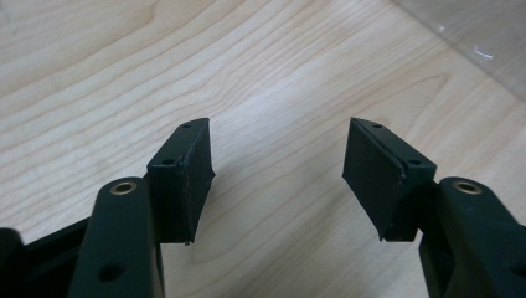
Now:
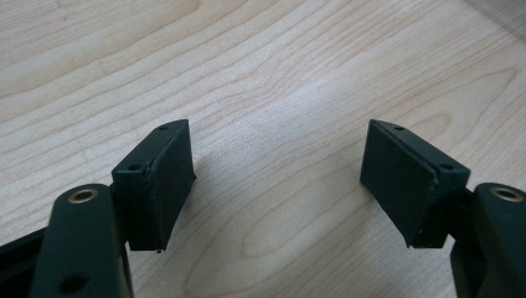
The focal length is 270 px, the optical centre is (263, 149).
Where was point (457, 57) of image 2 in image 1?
[396, 64]
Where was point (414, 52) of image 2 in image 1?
[358, 60]
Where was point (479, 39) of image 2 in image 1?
[416, 46]
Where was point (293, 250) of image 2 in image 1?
[239, 252]
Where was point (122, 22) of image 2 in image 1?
[74, 36]
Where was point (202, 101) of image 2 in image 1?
[155, 113]
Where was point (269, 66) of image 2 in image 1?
[221, 77]
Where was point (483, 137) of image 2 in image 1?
[416, 138]
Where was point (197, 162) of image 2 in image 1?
hidden
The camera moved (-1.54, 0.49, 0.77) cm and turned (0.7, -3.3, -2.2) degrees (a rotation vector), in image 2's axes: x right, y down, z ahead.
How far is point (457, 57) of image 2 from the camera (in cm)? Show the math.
In image 1: (396, 64)
Lens distortion: small
Without the rotation = (396, 64) rotated by (-0.7, 3.3, 2.2) degrees = (419, 71)
Shift in x = 419 - 457 = -38 px
Pixels from centre = 419 - 263 = 156 px
Depth = (focal length · move right - pixels from centre · move ahead) / shift = (270 · (-1.54) - 156 · 0.77) / (-38) = (-415.8 - 120.12) / (-38) = -535.92 / (-38) = 14.1 cm
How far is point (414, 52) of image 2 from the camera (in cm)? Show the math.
In image 1: (358, 60)
Lens distortion: small
Without the rotation = (358, 60) rotated by (-0.7, 3.3, 2.2) degrees = (379, 66)
Shift in x = 379 - 414 = -35 px
Pixels from centre = 379 - 263 = 116 px
Depth = (focal length · move right - pixels from centre · move ahead) / shift = (270 · (-1.54) - 116 · 0.77) / (-35) = (-415.8 - 89.32) / (-35) = -505.12 / (-35) = 14.4 cm
